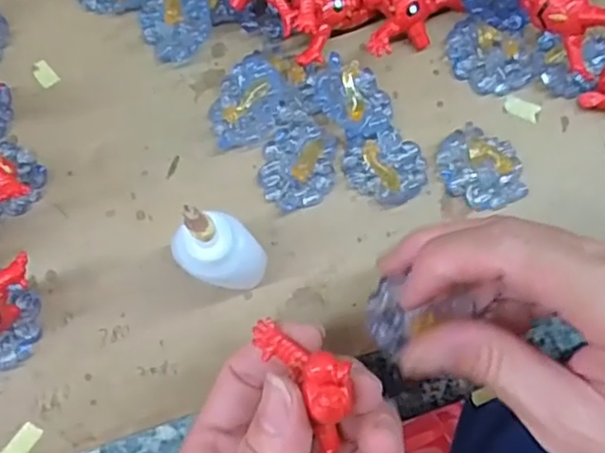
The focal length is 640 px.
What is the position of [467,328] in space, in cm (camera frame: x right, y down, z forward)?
(5.1, 3.1, 19.9)

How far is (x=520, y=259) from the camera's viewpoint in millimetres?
173

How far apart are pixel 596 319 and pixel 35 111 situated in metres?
0.23

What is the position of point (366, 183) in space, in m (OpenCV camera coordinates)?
(0.027, -0.018, 0.271)

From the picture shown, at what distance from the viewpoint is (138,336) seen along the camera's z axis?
26.1cm

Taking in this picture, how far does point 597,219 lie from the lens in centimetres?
26.8

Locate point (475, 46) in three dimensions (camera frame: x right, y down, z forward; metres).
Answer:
(0.075, -0.079, 0.282)

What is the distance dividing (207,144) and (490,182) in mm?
121

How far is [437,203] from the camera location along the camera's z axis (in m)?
0.27

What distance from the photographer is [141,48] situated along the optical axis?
0.29 m

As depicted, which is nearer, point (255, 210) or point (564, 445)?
point (564, 445)

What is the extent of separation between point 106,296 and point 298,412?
11.7 centimetres

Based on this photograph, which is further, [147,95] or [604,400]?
[147,95]

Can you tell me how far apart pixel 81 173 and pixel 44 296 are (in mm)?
54

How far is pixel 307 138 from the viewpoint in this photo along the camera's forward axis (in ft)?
0.89

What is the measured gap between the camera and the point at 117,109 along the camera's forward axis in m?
0.28

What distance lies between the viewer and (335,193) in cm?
27.5

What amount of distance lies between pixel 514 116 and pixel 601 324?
133mm

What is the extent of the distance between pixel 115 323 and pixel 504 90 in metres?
0.19

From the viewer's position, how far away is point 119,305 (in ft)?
0.87

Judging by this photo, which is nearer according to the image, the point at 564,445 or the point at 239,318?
the point at 564,445
